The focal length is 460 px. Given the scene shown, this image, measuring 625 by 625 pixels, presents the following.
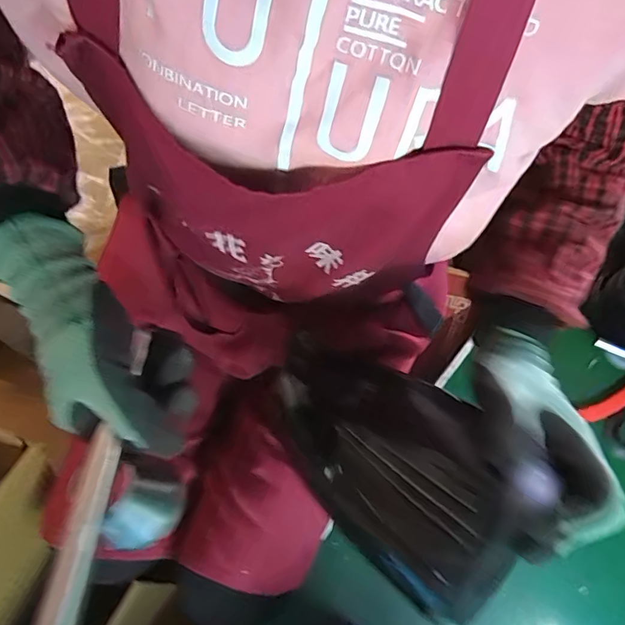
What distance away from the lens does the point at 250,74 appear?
196mm

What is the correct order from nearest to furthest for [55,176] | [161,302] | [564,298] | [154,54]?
1. [154,54]
2. [55,176]
3. [564,298]
4. [161,302]

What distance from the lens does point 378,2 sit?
180 millimetres

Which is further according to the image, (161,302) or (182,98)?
(161,302)

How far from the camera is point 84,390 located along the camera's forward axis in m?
0.272

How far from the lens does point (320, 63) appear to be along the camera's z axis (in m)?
0.196

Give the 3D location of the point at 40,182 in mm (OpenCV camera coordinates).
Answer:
(-169, -80, 297)

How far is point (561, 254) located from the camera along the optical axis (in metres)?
0.353

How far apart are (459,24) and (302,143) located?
3.11 inches

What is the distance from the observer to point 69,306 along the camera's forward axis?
0.901 feet

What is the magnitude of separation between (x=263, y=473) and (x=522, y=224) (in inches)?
12.67

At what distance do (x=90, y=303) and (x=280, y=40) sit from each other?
0.606 ft

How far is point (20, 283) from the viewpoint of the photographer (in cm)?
27.6

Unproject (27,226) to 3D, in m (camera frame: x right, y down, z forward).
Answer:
(-0.168, -0.050, 0.281)

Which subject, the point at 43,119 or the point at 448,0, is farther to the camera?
the point at 43,119

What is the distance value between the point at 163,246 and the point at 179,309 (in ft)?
0.222

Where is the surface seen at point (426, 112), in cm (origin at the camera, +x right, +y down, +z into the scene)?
(5.1, -8.8, 20.7)

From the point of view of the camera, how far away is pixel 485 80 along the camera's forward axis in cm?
19.9

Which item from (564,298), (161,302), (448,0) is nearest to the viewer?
(448,0)

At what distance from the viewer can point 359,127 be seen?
0.688 feet

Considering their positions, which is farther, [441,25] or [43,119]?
[43,119]

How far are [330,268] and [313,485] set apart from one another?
0.543ft

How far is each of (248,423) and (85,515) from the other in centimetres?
25.1
